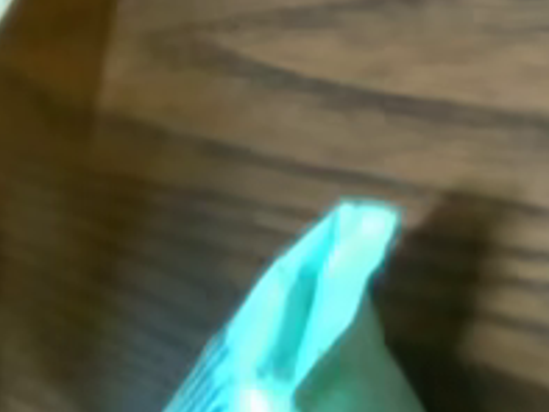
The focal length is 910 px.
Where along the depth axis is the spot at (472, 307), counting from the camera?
106 millimetres
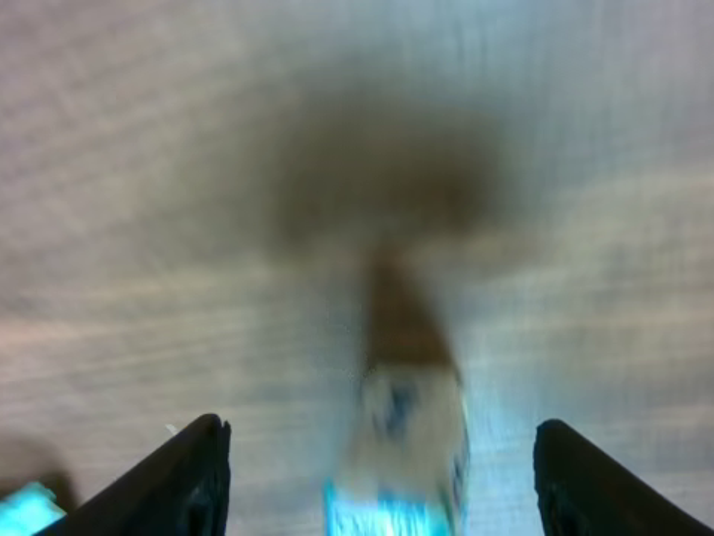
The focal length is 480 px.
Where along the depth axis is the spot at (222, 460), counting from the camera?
95 millimetres
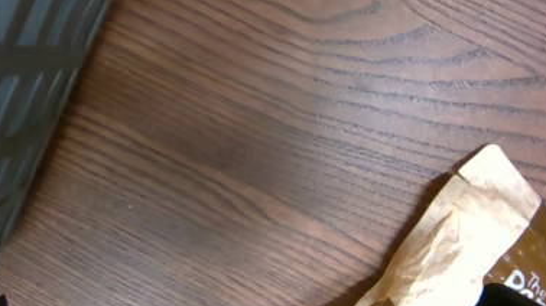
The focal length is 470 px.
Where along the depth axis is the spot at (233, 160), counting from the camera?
269 millimetres
